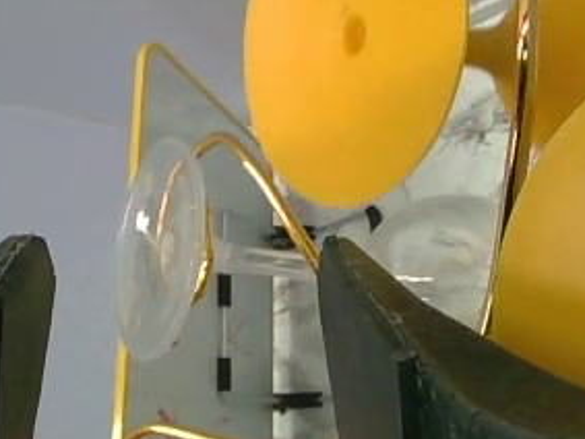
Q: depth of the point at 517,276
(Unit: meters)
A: About 0.128 meters from the camera.
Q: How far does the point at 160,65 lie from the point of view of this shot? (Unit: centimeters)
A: Approximately 58.1 centimeters.
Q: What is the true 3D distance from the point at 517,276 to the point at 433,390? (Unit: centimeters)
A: ~5.2 centimeters
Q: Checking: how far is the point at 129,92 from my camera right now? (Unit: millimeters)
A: The depth is 823 millimeters.
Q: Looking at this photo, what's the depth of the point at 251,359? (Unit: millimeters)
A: 706 millimeters.
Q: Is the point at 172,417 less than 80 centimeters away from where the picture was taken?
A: Yes.
